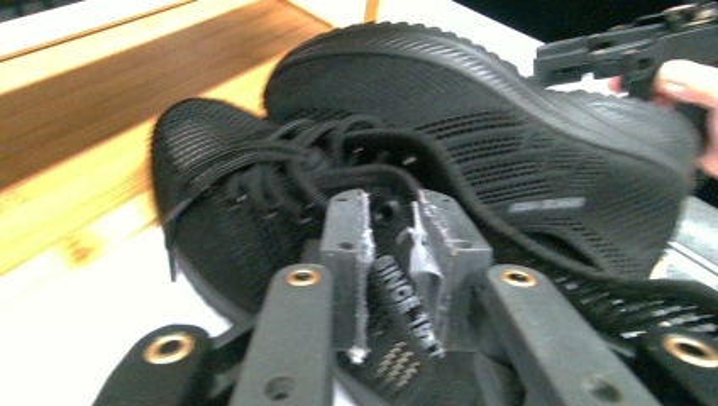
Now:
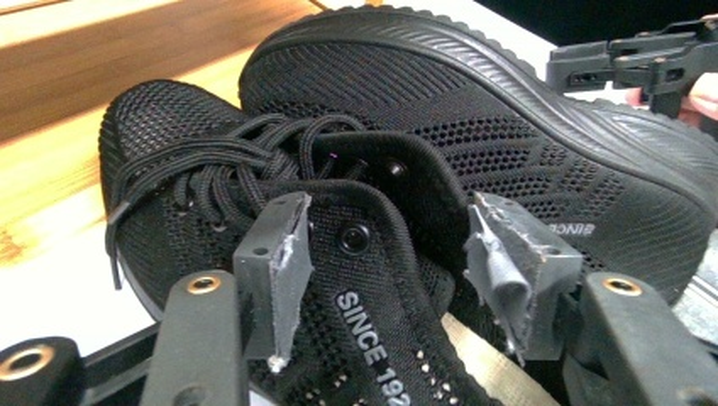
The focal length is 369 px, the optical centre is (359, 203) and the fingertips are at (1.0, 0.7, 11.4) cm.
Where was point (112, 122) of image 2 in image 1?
[162, 136]
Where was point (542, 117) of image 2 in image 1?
[531, 107]
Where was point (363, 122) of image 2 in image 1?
[382, 120]
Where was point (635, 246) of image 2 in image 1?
[621, 213]
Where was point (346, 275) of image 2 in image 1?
[381, 241]
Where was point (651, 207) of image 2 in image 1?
[631, 178]
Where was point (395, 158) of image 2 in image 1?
[410, 149]
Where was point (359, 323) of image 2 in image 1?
[394, 280]
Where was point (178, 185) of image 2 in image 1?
[231, 182]
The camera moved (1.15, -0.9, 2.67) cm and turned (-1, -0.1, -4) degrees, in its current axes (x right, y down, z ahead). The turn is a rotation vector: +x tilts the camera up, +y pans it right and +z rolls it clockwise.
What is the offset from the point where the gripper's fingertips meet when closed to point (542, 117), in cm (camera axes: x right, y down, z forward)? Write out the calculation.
Match in image 1: (531, 107)
Lens distortion: small
With the camera's turn undone = (531, 107) rotated by (1, 0.1, 4) degrees = (539, 112)
Parallax in y = 112 - 117 = -5 px, too small to triangulate
Depth ≈ 17.7 cm
Right of the camera = (x - centre x) * depth / focal length = (542 - 359) * 17.7 / 369 = 8.8 cm
Down from the camera = (y - centre y) * depth / focal length = (117 - 203) * 17.7 / 369 = -4.1 cm
Offset = (right, down, depth) - fingertips = (8.8, -4.1, 17.7) - (1.0, 0.7, 11.4) = (7.8, -4.8, 6.3) cm
Between the fingers? no
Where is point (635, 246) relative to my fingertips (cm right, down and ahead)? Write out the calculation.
Match in image 1: (621, 213)
Lens distortion: small
With the camera's turn undone = (621, 213) rotated by (1, 0.1, 4) degrees = (621, 225)
Parallax in y = 225 - 246 = -21 px
Pixels from centre = 225 - 203 = 22 px
Depth = (focal length * move down - pixels from centre * move ahead) / parallax = (369 * (-0.9) - 22 * 2.67) / (-21) = (-332.1 - 58.74) / (-21) = -390.84 / (-21) = 18.6 cm
Right of the camera ≈ 14.1 cm
Down from the camera ≈ 2.2 cm
Offset = (right, down, depth) - fingertips = (14.1, 2.2, 18.6) - (1.0, 0.7, 11.4) = (13.1, 1.5, 7.2) cm
Between the fingers? no
